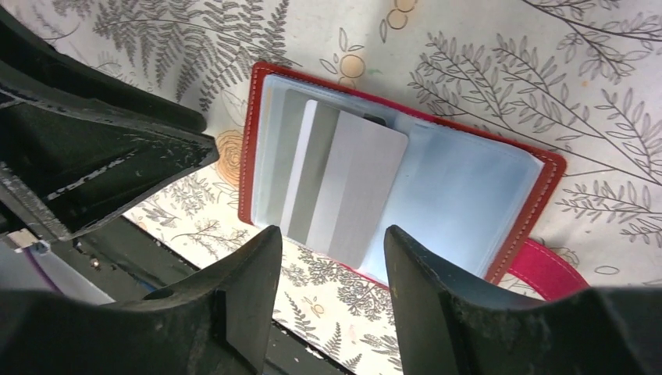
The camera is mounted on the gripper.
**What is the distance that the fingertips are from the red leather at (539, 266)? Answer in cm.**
I'd put it at 10.0 cm.

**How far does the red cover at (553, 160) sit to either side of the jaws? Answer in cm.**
Best guess: 9.4 cm to the right.

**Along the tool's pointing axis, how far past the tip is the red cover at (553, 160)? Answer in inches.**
Around 0.8 in to go.

